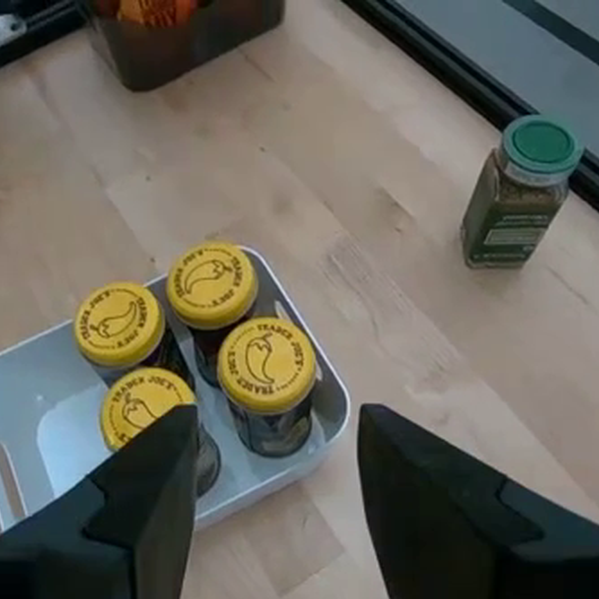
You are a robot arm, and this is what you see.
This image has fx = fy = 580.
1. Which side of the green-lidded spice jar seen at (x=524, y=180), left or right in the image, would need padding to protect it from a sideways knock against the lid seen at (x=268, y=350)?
left
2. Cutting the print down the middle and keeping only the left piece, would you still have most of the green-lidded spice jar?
no
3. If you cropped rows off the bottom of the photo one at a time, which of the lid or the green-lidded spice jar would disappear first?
the lid
